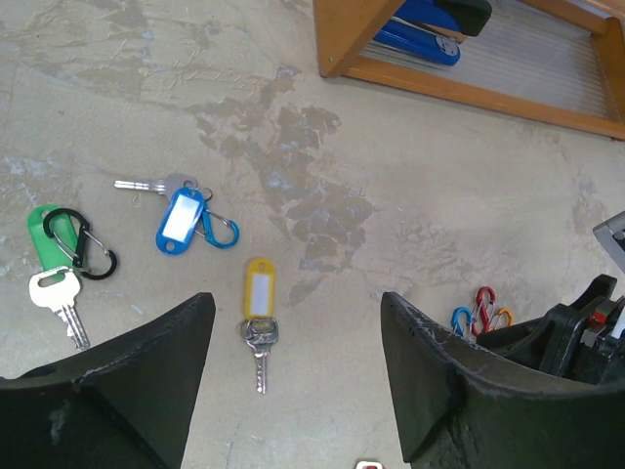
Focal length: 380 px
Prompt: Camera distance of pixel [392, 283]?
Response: 33.6 cm

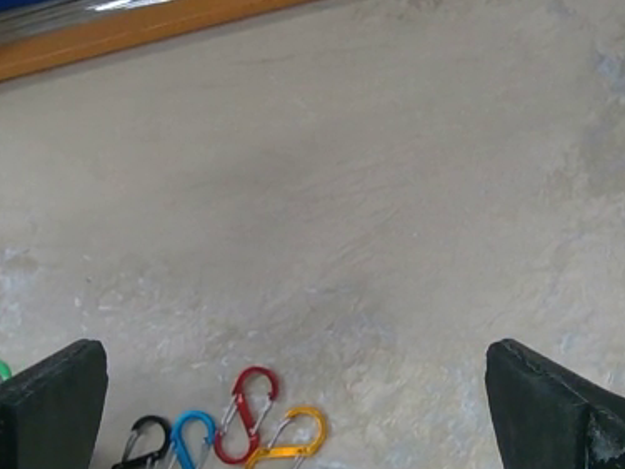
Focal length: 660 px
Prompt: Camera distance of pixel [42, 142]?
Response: 39.8 cm

